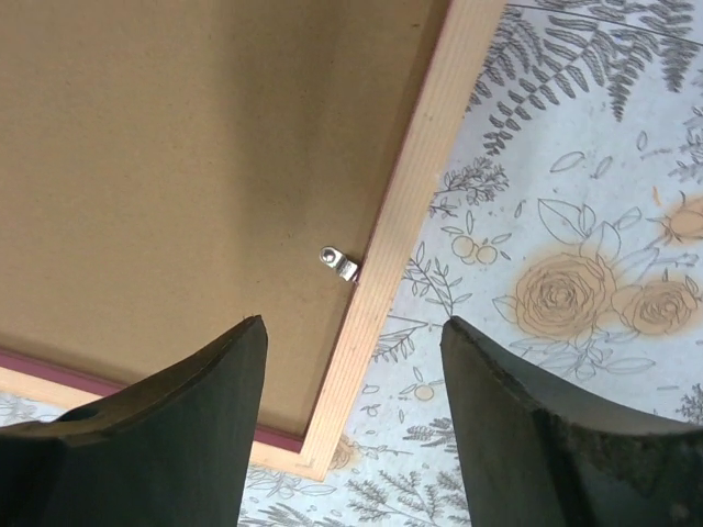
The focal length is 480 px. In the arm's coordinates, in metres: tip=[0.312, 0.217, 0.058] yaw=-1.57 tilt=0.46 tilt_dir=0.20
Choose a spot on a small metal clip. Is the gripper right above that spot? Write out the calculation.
Small metal clip: at (332, 257)
Spot straight below the gripper: (364, 267)
Error right in the image ≈ -0.014 m
Error up in the image ≈ 0.003 m
Image right, in the arm's axes = (cos(yaw), sin(yaw)) = (cos(-1.57), sin(-1.57)) = (0.001, -1.000)
Image up, in the arm's axes = (-sin(yaw), cos(yaw)) = (1.000, 0.001)
Move = error right * image right + error up * image up = -0.014 * (0.001, -1.000) + 0.003 * (1.000, 0.001) = (0.003, 0.014) m
Goal = tip + move = (0.312, 0.217) + (0.003, 0.014) = (0.315, 0.231) m
Length of the move = sqrt(0.003^2 + 0.014^2) = 0.014 m
Lined up (within 0.02 m)? 0.014 < 0.02, so yes
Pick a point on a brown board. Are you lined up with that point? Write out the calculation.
Brown board: at (142, 147)
Spot straight below the gripper: (364, 267)
Error right in the image ≈ -0.086 m
Error up in the image ≈ 0.047 m
Image right, in the arm's axes = (cos(yaw), sin(yaw)) = (cos(-1.57), sin(-1.57)) = (0.001, -1.000)
Image up, in the arm's axes = (-sin(yaw), cos(yaw)) = (1.000, 0.001)
Move = error right * image right + error up * image up = -0.086 * (0.001, -1.000) + 0.047 * (1.000, 0.001) = (0.047, 0.086) m
Goal = tip + move = (0.312, 0.217) + (0.047, 0.086) = (0.359, 0.303) m
Length of the move = sqrt(0.047^2 + 0.086^2) = 0.098 m
Lined up (within 0.02 m)? 0.098 >= 0.02, so no
